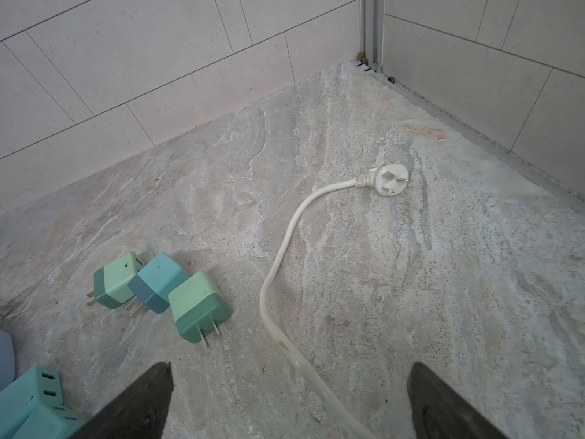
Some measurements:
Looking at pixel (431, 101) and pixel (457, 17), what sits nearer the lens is pixel (457, 17).
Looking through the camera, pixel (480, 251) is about 0.208 m away.
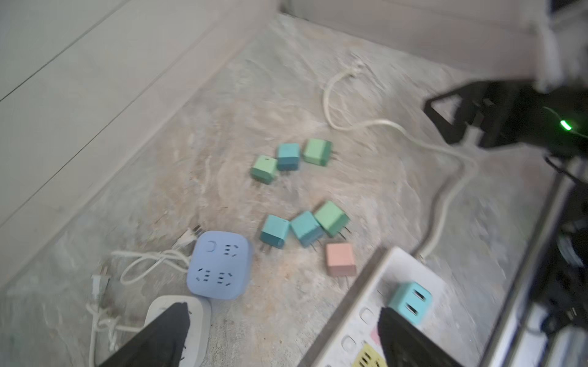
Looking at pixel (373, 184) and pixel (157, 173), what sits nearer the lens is pixel (373, 184).
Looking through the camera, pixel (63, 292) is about 0.401 m away.
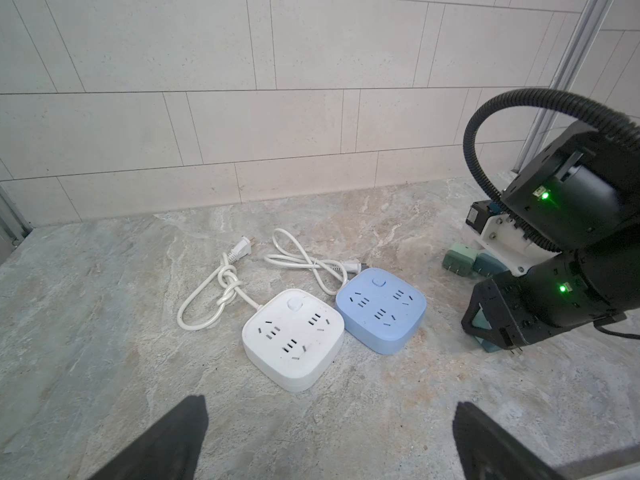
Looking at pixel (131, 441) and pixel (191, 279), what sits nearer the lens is pixel (131, 441).
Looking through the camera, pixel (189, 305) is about 0.367 m away.
